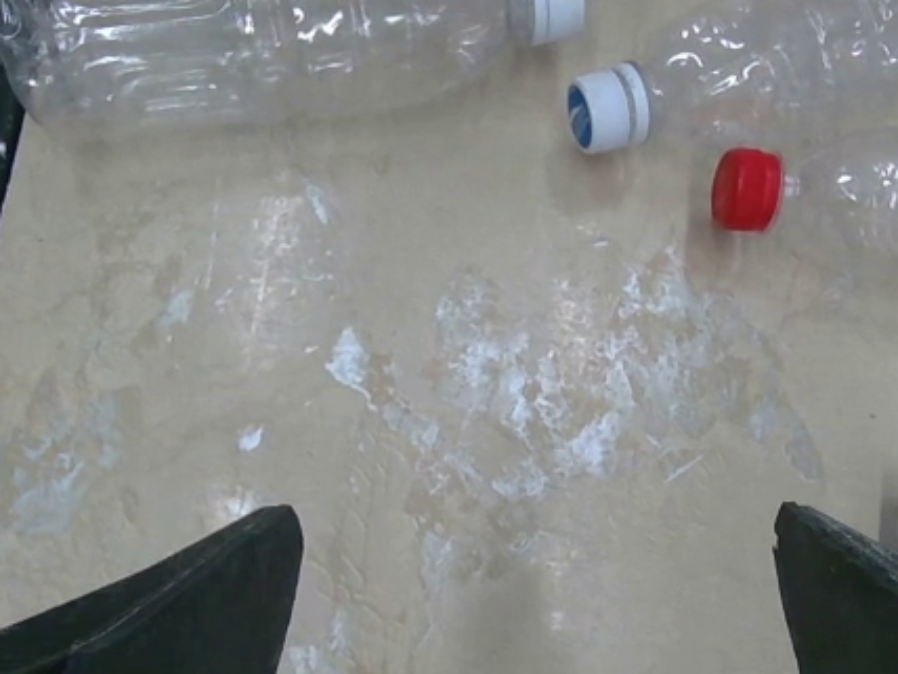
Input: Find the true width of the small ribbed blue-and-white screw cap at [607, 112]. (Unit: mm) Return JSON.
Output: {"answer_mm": 31}
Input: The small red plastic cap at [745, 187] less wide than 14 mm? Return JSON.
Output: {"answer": false}
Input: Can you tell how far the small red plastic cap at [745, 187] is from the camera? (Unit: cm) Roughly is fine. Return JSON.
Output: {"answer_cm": 32}
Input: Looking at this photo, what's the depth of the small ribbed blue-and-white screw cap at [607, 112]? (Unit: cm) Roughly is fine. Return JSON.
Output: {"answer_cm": 32}
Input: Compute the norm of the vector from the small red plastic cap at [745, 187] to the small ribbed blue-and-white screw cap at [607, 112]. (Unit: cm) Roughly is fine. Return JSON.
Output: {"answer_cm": 6}
